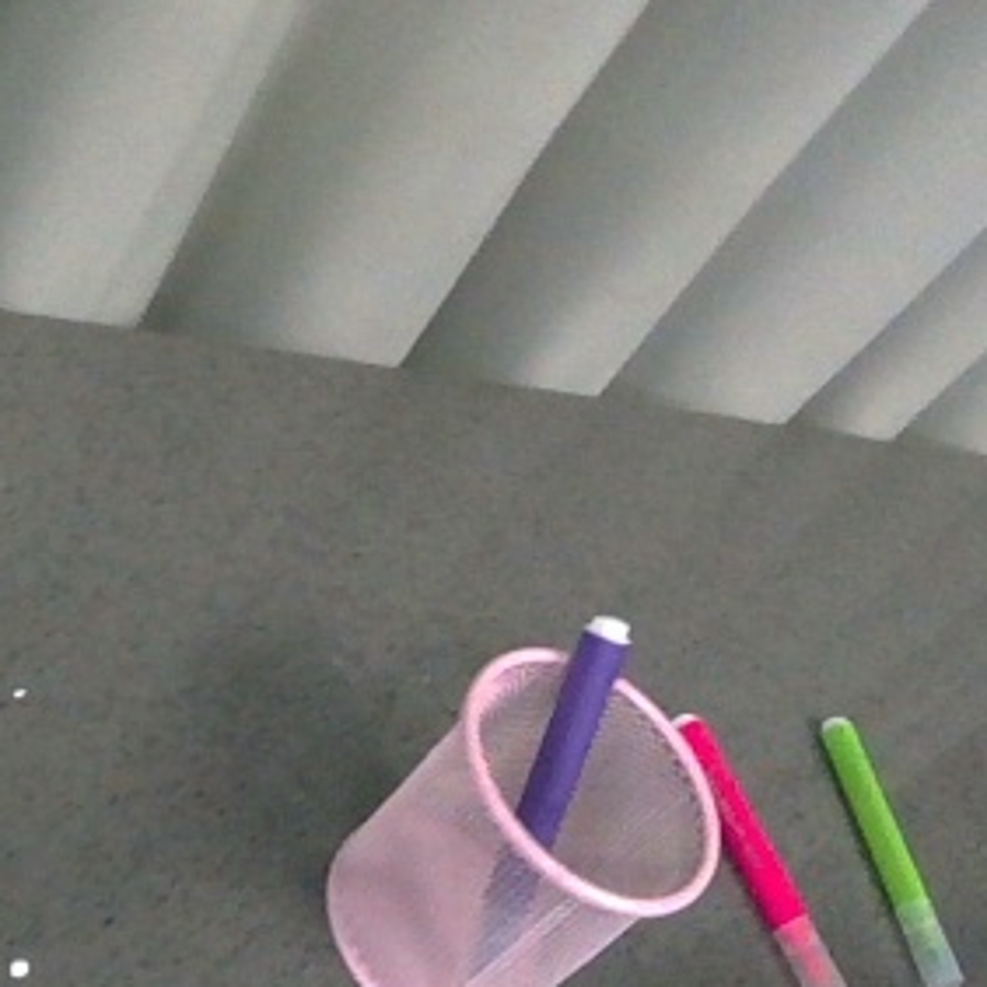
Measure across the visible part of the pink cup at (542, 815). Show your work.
True span ≈ 12.4 cm
Edge pixels: (344, 954), (671, 726)
Apparent span = √((671 - 344)² + (954 - 726)²) = 399 px
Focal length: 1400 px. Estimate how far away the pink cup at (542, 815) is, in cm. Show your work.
Depth = focal length × true span / apparent span = 1400 × 12.4 / 399 = 43.5 cm
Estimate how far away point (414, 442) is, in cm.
65.2
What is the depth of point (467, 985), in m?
0.413
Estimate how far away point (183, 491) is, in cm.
54.7
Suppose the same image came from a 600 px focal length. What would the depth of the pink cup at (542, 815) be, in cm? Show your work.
Depth = focal length × true span / apparent span = 600 × 12.4 / 399 = 18.6 cm
